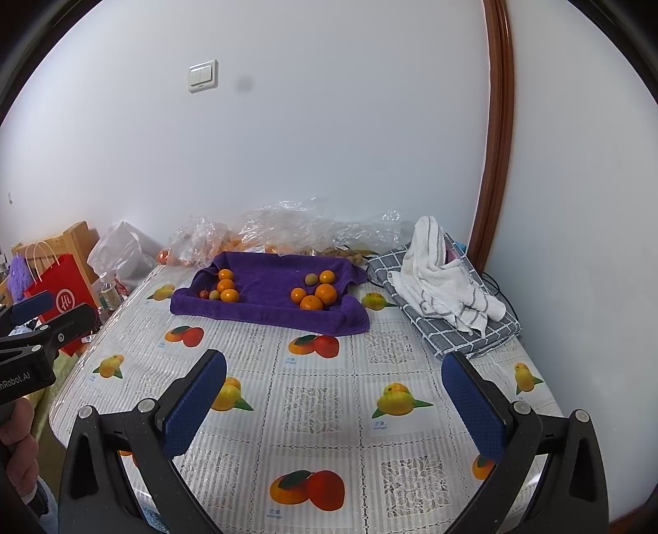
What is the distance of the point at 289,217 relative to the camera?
2.108ft

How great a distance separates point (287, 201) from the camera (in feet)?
2.04

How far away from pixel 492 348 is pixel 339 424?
31.0 centimetres

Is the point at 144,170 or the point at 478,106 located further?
the point at 144,170

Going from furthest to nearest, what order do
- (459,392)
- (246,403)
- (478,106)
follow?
1. (478,106)
2. (246,403)
3. (459,392)

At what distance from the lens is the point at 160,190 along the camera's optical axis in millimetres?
627

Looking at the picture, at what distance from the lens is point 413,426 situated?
280 mm

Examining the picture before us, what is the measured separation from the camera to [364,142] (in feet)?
1.87

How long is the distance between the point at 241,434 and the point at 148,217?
773 millimetres

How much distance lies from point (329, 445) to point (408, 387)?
0.15m

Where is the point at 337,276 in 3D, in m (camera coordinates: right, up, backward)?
(0.008, 0.006, -0.571)

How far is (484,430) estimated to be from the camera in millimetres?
65

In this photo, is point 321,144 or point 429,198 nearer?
point 321,144

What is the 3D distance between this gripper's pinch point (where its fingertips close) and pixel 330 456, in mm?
211

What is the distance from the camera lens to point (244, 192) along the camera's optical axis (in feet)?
2.11

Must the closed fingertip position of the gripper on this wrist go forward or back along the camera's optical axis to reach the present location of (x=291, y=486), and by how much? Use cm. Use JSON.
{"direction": "forward", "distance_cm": 8.2}

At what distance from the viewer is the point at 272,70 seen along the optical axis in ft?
1.51

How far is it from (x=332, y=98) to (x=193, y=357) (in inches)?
25.11

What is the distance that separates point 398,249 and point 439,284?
19.1 cm

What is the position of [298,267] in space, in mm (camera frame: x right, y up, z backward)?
(-85, 29, -604)

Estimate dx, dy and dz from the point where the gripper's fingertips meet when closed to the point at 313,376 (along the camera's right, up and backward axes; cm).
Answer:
(-3.2, -10.7, -22.6)

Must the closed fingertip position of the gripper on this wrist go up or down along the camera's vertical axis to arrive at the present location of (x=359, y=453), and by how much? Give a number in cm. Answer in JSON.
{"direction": "down", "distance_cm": 17.3}

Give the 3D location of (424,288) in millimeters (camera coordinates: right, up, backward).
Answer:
(171, -18, -460)

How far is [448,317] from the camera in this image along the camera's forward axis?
1.362 ft

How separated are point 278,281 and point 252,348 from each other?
19.7cm

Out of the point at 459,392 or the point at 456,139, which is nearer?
the point at 459,392

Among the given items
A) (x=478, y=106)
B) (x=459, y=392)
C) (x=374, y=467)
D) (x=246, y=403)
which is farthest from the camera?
(x=478, y=106)
